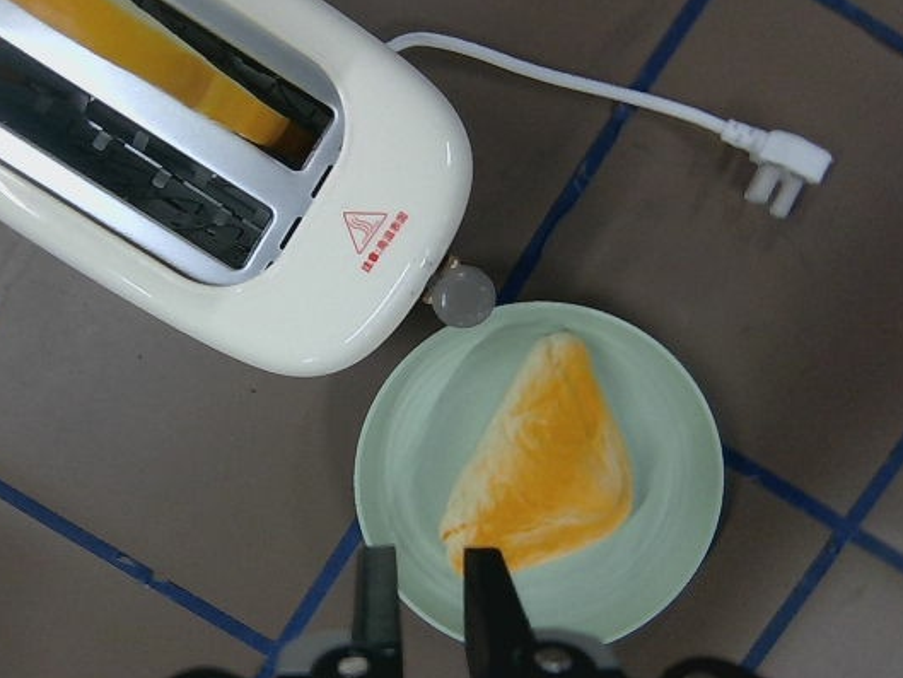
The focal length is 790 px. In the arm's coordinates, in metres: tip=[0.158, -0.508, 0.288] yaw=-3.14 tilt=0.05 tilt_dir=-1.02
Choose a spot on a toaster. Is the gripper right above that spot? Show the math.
Toaster: pixel (285, 255)
Going straight down, the gripper lands at: (408, 392)
Gap right in the picture: about -0.046 m
Gap up in the picture: about 0.074 m
Picture right, in the arm's axes = (cos(yaw), sin(yaw)) = (cos(-3.14), sin(-3.14)) = (-1.000, -0.002)
Picture up, in the arm's axes = (-sin(yaw), cos(yaw)) = (0.002, -1.000)
Move = gap right * picture right + gap up * picture up = -0.046 * (-1.000, -0.002) + 0.074 * (0.002, -1.000) = (0.046, -0.074) m
Goal = tip + move = (0.158, -0.508) + (0.046, -0.074) = (0.204, -0.582) m
Distance to move = sqrt(0.046^2 + (-0.074)^2) = 0.087 m
Lined up (within 0.02 m)? 0.087 >= 0.02, so no
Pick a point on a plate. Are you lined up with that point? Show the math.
Plate: pixel (432, 409)
Going straight down, the gripper lands at: (408, 392)
Gap right in the picture: about 0.013 m
Gap up in the picture: about -0.010 m
Picture right, in the arm's axes = (cos(yaw), sin(yaw)) = (cos(-3.14), sin(-3.14)) = (-1.000, -0.002)
Picture up, in the arm's axes = (-sin(yaw), cos(yaw)) = (0.002, -1.000)
Move = gap right * picture right + gap up * picture up = 0.013 * (-1.000, -0.002) + (-0.010) * (0.002, -1.000) = (-0.013, 0.010) m
Goal = tip + move = (0.158, -0.508) + (-0.013, 0.010) = (0.145, -0.498) m
Distance to move = sqrt((-0.013)^2 + 0.010^2) = 0.016 m
Lined up (within 0.02 m)? 0.016 < 0.02, so yes
